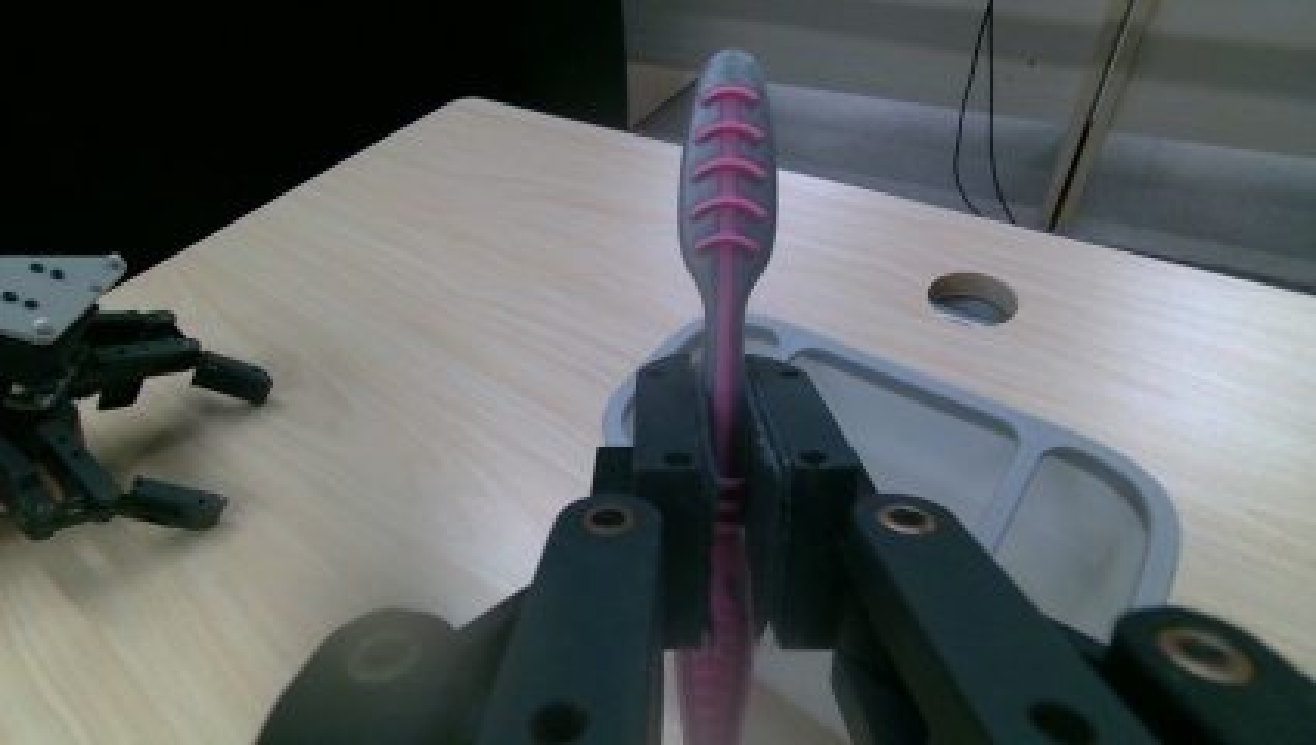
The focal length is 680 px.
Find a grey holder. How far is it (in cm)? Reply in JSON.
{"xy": [1066, 510], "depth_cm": 19.5}
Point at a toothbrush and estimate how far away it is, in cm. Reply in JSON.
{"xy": [727, 156], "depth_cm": 10.0}
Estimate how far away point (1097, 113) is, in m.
1.263
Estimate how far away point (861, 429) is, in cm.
23.7
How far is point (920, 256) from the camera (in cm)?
43.1
